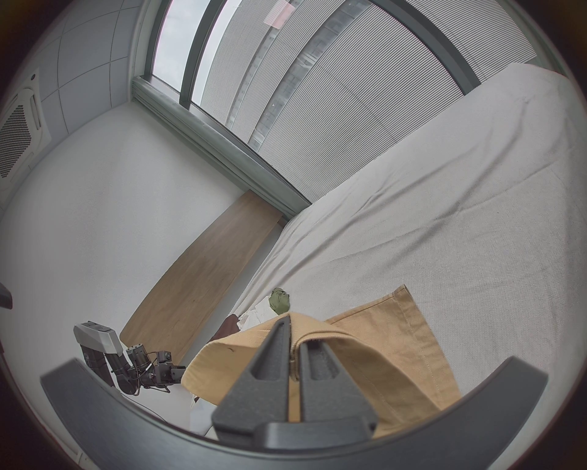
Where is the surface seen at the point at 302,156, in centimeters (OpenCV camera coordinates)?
(7.4, -57.3, 107.6)

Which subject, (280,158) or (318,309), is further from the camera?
(280,158)

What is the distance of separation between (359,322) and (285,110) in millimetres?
1195

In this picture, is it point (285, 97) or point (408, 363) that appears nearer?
point (408, 363)

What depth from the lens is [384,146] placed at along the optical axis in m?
0.78

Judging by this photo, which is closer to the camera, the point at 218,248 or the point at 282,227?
the point at 218,248

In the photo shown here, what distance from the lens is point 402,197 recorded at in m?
0.36

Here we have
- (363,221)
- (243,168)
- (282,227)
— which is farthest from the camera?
(282,227)

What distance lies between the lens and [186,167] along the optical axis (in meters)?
1.19

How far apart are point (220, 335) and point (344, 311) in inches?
21.90

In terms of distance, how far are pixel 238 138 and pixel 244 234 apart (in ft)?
2.72

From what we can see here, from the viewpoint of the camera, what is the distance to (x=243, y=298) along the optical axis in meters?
0.88

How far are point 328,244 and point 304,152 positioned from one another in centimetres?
81.4

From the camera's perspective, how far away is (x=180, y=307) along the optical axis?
788mm

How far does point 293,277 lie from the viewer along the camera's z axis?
569 millimetres

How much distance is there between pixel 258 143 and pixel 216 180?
504 mm

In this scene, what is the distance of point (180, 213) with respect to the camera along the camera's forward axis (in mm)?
1045

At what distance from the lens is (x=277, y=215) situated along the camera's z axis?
4.576 feet

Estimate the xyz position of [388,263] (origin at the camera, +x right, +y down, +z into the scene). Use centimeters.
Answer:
(18.2, 5.4, 27.3)

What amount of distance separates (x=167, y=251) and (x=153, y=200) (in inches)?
17.01

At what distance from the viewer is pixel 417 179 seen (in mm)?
343

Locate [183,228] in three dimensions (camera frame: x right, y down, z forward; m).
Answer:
(-0.798, -0.050, 1.019)

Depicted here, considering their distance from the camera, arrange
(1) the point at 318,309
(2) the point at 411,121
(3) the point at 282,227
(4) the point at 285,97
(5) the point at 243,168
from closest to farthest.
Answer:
(1) the point at 318,309
(2) the point at 411,121
(4) the point at 285,97
(5) the point at 243,168
(3) the point at 282,227
